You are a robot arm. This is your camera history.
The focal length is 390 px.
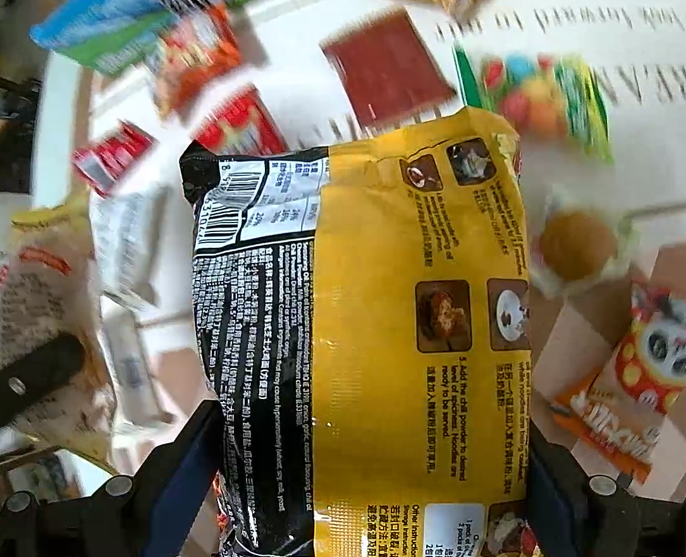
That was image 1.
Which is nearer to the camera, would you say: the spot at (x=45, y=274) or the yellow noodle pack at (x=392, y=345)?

The yellow noodle pack at (x=392, y=345).

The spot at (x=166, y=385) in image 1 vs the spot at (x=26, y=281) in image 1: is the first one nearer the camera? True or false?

False.

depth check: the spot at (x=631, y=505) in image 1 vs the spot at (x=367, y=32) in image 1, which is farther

The spot at (x=367, y=32) in image 1.

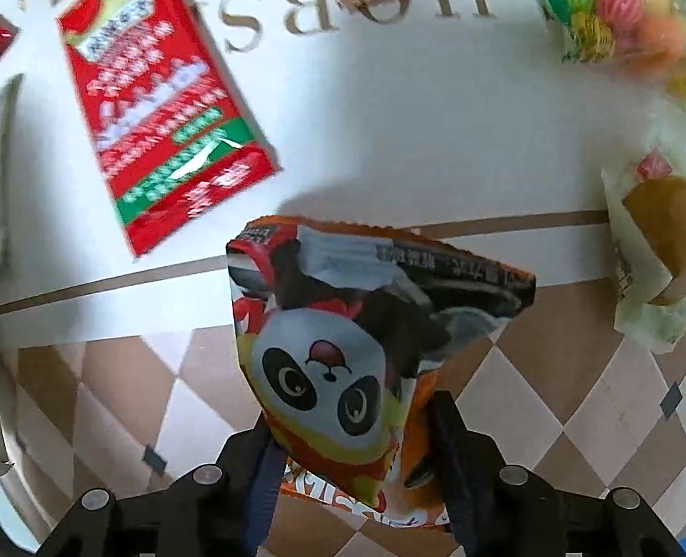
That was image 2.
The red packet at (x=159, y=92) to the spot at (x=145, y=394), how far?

About 12.2 centimetres.

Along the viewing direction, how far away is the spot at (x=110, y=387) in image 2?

About 15.0 centimetres.

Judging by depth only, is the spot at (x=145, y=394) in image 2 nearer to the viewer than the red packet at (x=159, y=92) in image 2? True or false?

False.

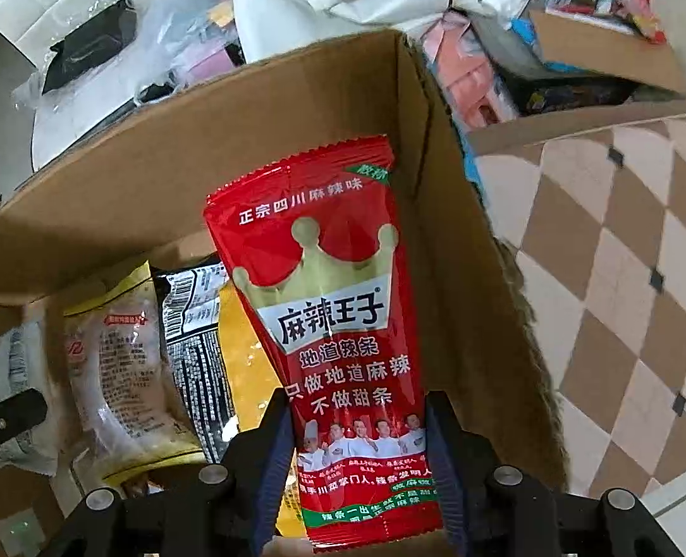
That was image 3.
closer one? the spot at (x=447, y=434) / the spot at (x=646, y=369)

The spot at (x=447, y=434).

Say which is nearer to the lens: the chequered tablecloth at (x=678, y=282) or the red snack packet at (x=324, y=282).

The red snack packet.

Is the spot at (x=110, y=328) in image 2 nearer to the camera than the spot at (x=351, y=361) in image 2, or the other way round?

The spot at (x=351, y=361) in image 2.

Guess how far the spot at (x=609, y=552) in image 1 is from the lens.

About 4.2 centimetres.

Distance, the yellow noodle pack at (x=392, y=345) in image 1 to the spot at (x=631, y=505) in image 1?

About 6.4 centimetres.

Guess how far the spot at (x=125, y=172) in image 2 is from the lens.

About 13.0 centimetres.

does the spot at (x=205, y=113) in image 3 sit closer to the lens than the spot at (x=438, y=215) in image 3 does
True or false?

True.

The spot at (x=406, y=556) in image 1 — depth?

About 7.3 centimetres.

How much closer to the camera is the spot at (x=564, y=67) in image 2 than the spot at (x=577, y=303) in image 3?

8.7 centimetres.

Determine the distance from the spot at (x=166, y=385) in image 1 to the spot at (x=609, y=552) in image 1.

About 30.4 centimetres.

